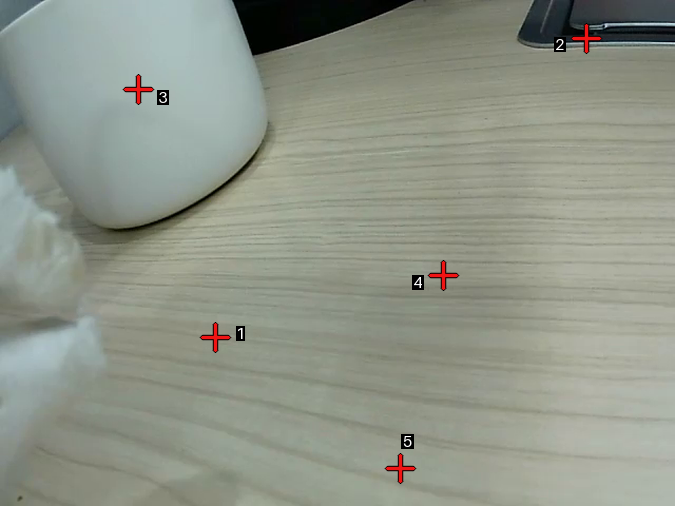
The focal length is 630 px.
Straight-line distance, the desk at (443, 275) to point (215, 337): 5.3 centimetres.
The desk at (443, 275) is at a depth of 13.0 centimetres.
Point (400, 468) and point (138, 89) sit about 12.7 centimetres from each other.
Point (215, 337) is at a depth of 13.8 centimetres.
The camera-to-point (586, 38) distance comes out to 20.7 centimetres.
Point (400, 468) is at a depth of 9.6 centimetres.
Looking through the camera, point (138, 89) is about 16.2 centimetres away.
